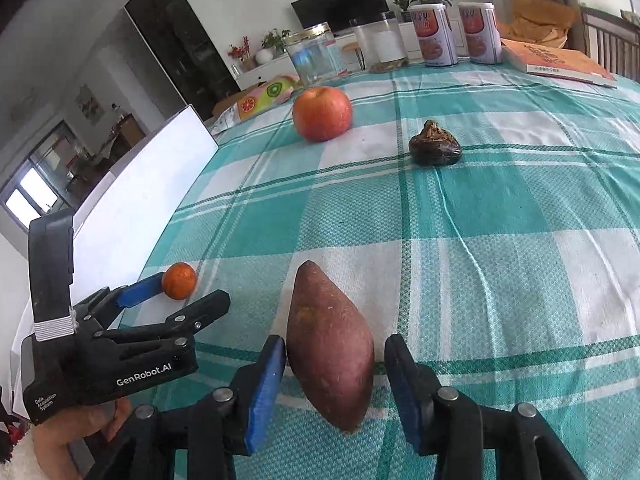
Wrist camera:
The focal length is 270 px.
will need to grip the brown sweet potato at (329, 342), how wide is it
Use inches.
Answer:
1.4
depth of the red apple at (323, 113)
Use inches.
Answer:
9.9
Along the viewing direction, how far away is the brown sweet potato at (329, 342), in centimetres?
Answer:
10.2
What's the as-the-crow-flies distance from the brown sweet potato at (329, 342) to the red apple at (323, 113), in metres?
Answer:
0.243
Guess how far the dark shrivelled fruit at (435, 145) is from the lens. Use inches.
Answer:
6.9
